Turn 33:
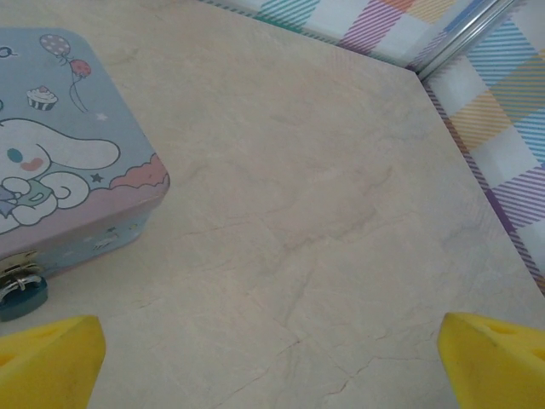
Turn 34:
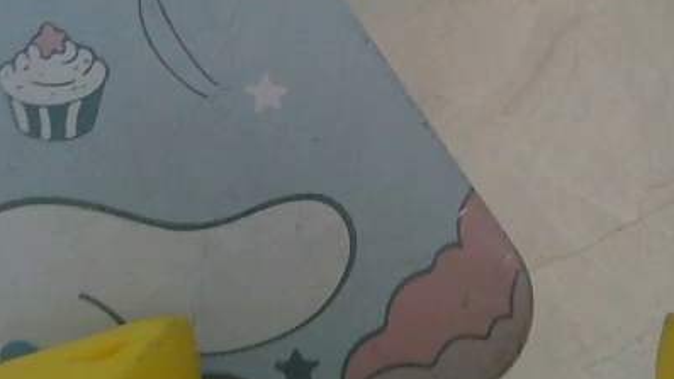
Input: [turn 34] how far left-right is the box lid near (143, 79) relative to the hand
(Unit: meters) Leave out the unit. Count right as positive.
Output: -0.041
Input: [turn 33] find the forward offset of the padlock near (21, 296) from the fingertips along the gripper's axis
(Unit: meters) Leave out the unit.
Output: 0.069
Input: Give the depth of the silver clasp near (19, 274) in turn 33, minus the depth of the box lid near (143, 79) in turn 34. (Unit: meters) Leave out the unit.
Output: 0.066
